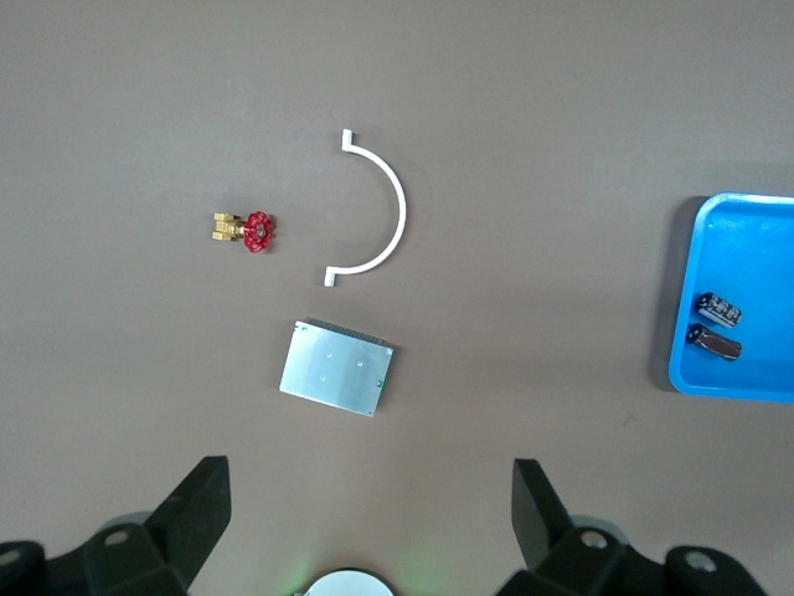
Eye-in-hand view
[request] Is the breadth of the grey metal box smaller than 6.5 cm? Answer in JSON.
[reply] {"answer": false}
